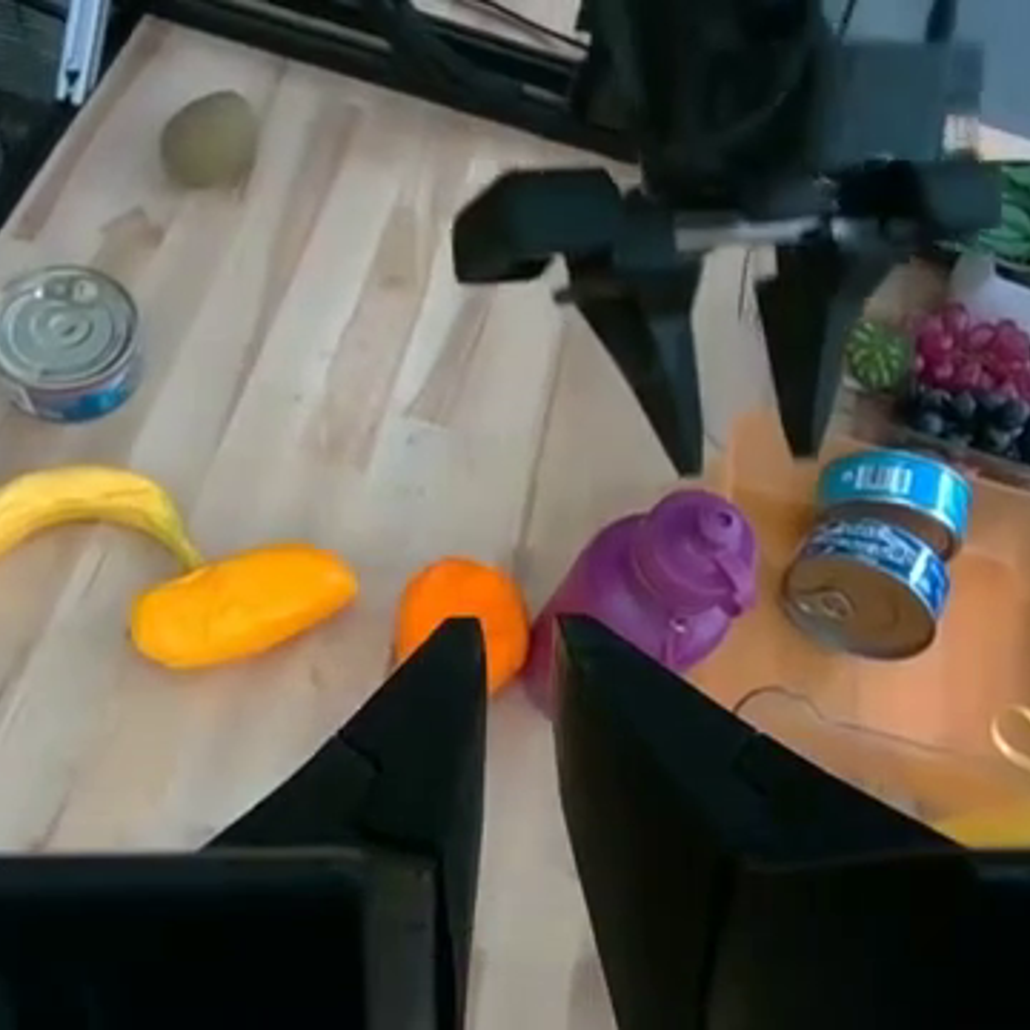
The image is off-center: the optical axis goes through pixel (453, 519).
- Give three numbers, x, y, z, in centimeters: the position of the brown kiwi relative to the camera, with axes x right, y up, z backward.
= (-15.7, 24.4, -61.4)
